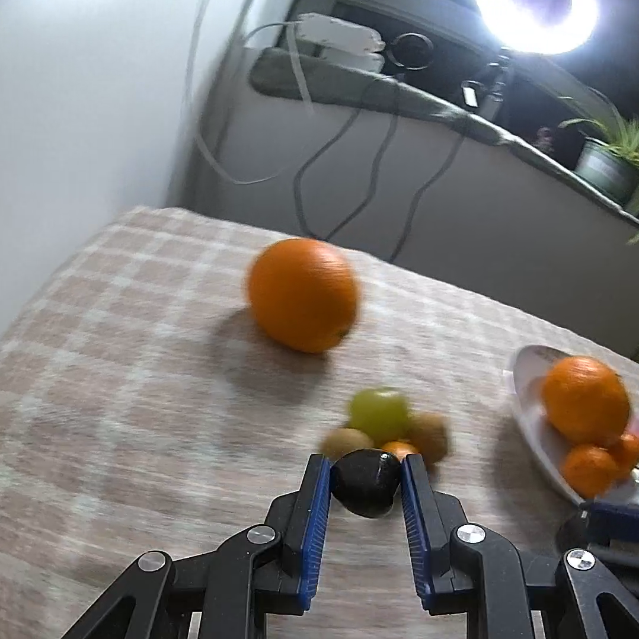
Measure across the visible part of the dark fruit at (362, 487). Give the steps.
Real size ≈ 2.3 cm
Edge pixels: (354, 513), (375, 448)
Apparent size = √((375 - 354)² + (513 - 448)²) = 68 px
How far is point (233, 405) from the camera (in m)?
0.176
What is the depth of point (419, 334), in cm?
28.5
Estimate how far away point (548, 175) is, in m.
0.529
